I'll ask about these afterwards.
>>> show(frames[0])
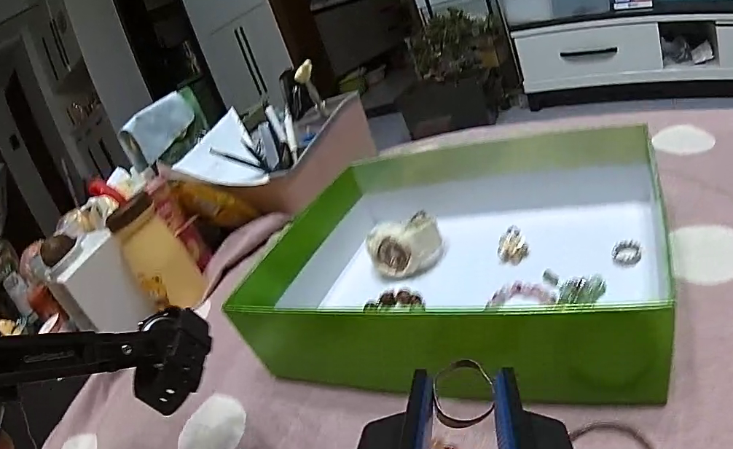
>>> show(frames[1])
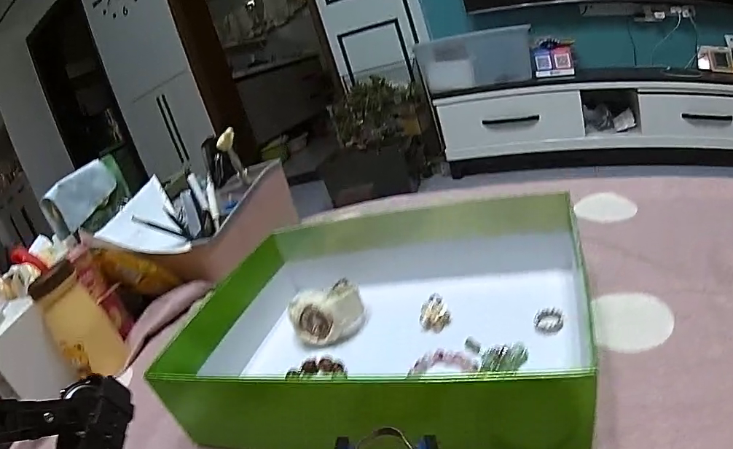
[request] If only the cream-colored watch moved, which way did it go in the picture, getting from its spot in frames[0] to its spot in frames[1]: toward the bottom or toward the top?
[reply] toward the bottom
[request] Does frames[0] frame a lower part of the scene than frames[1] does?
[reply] yes
